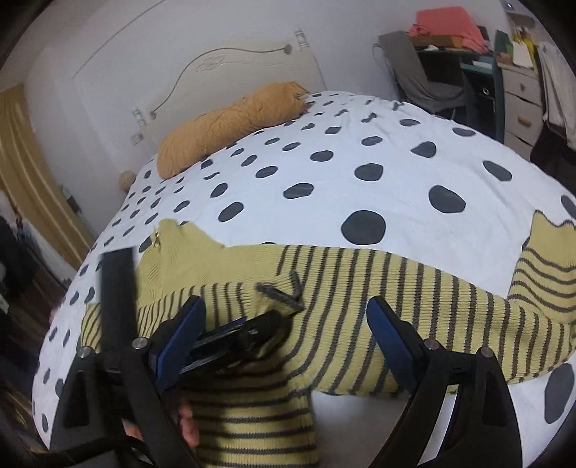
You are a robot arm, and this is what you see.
Locate the white headboard with one point.
(215, 54)
The surface at (360, 68): less than 800 millimetres from camera? (Y/N)
N
How far is the surface at (208, 167) from me, looking through this camera? No need to be exact. Spell it out.
Seven hundred eighty-nine millimetres
Locate an orange-brown pillow with one point.
(230, 122)
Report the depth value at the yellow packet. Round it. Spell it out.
Not found
What's the range from the camera to the sweater at (351, 300)? No need to be exact. Spell it out.
One hundred ninety-one millimetres
